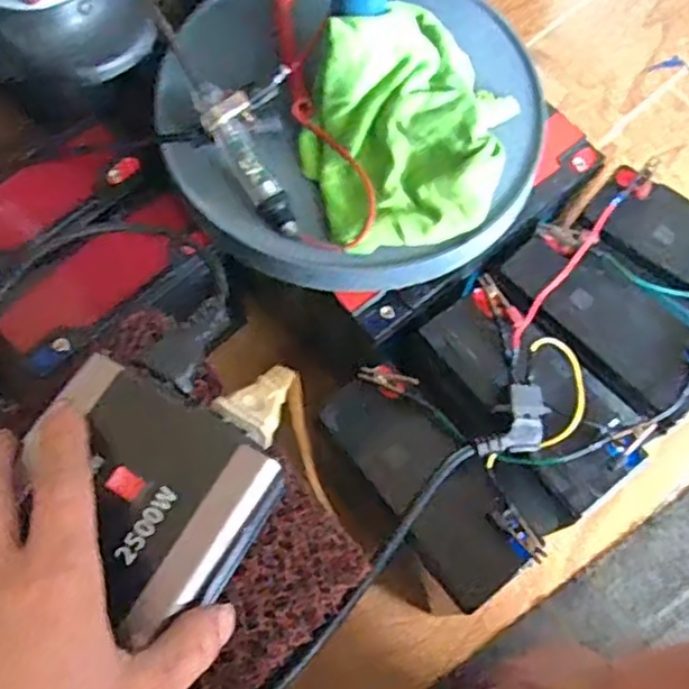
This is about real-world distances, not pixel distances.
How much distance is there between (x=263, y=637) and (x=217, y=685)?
30 millimetres

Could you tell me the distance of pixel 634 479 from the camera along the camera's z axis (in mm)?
677

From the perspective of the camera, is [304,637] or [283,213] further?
[283,213]

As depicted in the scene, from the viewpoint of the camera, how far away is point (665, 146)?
79.8cm

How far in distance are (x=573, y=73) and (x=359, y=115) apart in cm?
47.3

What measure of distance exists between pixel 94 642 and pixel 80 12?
1.323ft

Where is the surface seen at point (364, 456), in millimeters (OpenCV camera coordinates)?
(14, 79, 498)

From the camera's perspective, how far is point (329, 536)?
36.5 centimetres

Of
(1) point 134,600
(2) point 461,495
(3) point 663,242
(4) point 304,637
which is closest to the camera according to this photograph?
(1) point 134,600

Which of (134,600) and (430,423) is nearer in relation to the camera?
(134,600)

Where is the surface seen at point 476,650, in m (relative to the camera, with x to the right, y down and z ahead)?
(0.112, 0.259, 0.591)

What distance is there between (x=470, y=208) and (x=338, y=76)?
124mm

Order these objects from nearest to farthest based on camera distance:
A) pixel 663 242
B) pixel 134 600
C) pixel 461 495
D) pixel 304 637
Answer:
1. pixel 134 600
2. pixel 304 637
3. pixel 461 495
4. pixel 663 242

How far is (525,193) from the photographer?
0.55 metres

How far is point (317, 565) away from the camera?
0.36 m

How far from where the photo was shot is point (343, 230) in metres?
0.50

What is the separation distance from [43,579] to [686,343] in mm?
467

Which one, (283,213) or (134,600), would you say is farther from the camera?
(283,213)

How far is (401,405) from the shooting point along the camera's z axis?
0.51m

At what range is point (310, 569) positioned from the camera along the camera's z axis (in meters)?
0.36

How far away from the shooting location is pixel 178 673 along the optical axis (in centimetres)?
25.4

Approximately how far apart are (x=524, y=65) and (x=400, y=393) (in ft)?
0.92

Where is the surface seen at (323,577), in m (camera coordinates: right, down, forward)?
(-0.011, 0.119, 0.357)
